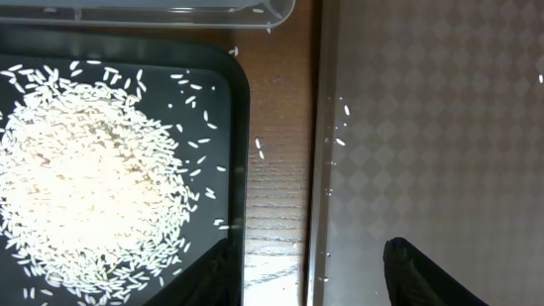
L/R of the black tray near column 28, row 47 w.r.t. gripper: left
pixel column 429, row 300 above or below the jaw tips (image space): below
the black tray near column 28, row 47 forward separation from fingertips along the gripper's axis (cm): 10.6
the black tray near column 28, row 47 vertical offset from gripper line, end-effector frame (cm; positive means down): -4.2
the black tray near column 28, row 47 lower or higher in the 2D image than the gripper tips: higher
